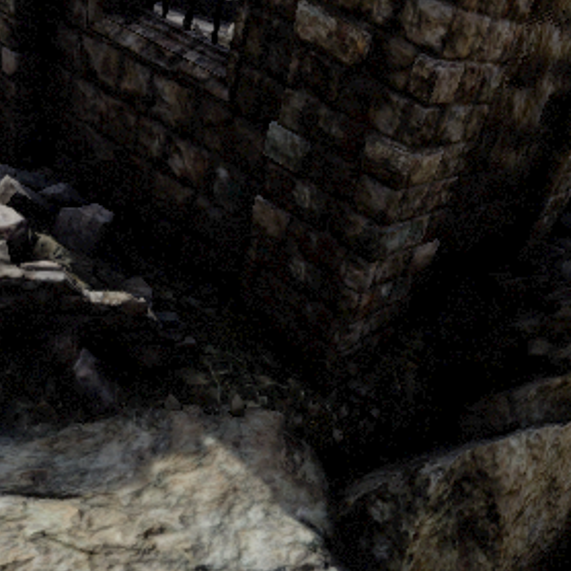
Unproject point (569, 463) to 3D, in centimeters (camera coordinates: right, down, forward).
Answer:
(303, 191, 655)

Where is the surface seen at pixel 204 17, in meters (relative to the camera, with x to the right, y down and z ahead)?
(-1.62, -5.46, 15.18)

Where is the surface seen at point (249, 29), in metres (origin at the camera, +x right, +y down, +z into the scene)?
(-0.29, -2.23, 6.45)

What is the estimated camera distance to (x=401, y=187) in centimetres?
541

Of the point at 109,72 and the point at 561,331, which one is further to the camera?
the point at 109,72

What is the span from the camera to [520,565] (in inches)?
245

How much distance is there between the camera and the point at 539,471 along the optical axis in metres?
5.99

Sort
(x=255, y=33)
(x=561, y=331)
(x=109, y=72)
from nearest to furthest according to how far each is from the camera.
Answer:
1. (x=255, y=33)
2. (x=561, y=331)
3. (x=109, y=72)

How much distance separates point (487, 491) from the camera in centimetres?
555

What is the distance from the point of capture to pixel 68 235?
679cm

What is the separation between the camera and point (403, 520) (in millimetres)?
5232

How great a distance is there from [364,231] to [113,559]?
10.6 feet

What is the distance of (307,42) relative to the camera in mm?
5633

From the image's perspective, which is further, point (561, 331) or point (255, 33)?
point (561, 331)

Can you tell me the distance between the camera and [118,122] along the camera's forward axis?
7.89m

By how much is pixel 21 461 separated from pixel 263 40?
4.17 m

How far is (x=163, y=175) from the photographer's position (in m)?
7.64

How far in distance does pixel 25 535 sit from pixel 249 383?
251 cm

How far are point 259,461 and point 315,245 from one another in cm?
200

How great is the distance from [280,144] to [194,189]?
5.48ft

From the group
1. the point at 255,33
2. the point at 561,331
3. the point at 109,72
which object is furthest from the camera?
the point at 109,72

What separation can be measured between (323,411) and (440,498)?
1511mm
